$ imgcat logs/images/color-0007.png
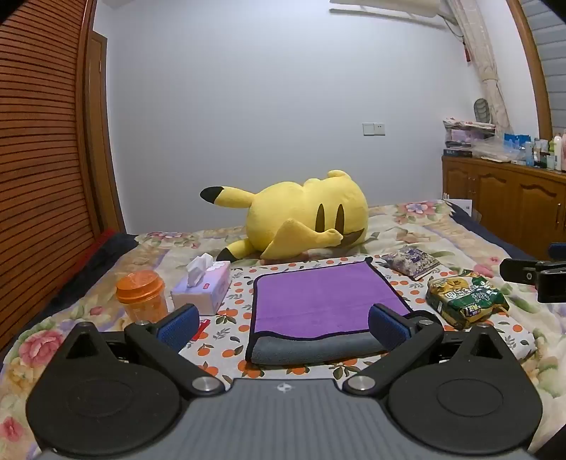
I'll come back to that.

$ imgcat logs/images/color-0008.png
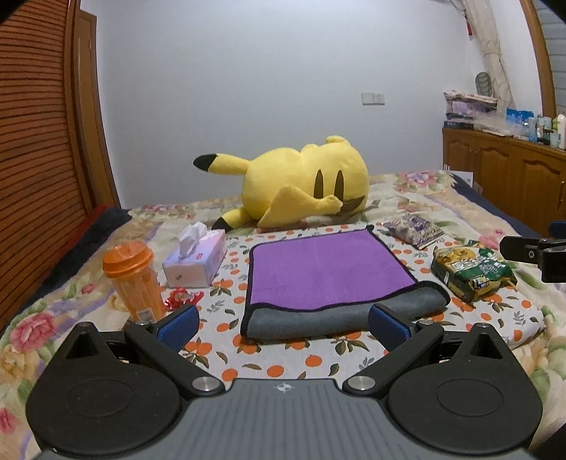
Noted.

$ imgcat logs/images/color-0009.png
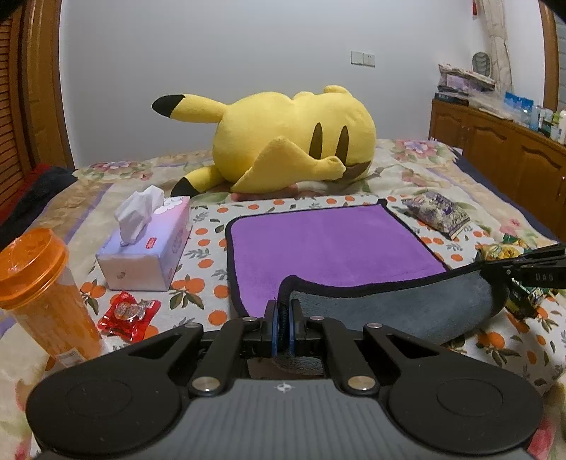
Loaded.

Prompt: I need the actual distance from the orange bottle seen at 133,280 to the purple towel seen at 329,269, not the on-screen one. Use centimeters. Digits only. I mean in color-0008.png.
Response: 33.8

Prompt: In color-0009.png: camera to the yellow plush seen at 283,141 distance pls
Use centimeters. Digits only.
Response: 44.0

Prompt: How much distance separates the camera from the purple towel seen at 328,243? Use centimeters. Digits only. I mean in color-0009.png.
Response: 37.0

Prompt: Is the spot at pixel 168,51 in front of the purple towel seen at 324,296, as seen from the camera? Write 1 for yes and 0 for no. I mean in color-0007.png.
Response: 0

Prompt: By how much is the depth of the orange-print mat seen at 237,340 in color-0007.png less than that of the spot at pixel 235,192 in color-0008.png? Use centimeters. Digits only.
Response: 138.8

